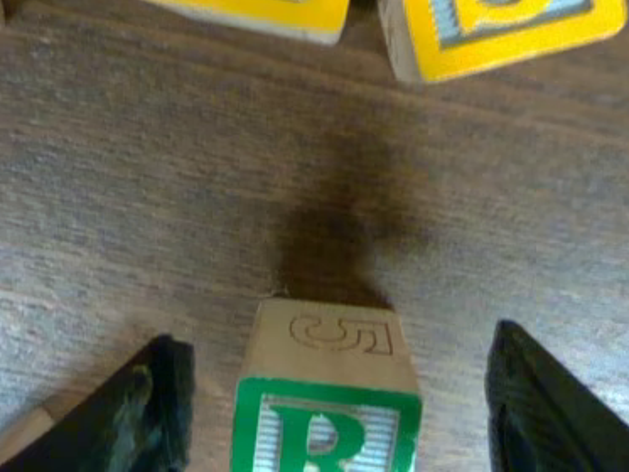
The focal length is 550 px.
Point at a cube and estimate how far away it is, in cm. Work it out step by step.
Location: (329, 402)
Opposite edges: (238, 385), (417, 385)
Size in pixels = 417 − 238 = 179 px
True size ≈ 2.8 cm
Depth = focal length × true size / size in pixels = 550 × 2.8 / 179 = 8.6 cm
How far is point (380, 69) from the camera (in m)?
0.110
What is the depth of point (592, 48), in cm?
10.8
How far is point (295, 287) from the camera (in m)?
0.118
